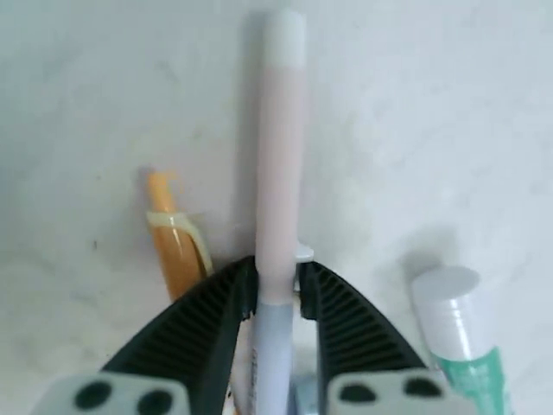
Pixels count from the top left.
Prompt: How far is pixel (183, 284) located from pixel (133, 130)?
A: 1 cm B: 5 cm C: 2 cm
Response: B

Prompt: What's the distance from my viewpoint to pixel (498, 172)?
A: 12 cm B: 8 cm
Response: A

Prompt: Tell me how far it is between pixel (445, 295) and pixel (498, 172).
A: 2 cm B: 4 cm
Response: B

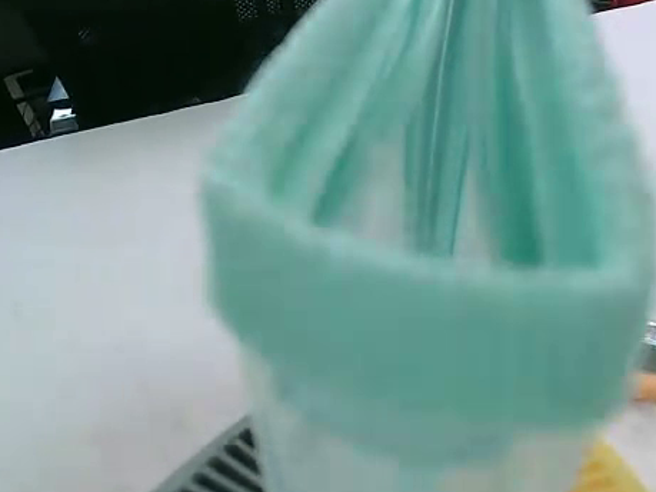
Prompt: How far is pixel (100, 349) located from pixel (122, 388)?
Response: 3 cm

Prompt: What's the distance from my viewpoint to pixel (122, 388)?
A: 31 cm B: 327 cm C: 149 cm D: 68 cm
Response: A

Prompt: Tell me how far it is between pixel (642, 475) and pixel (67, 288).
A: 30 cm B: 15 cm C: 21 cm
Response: A

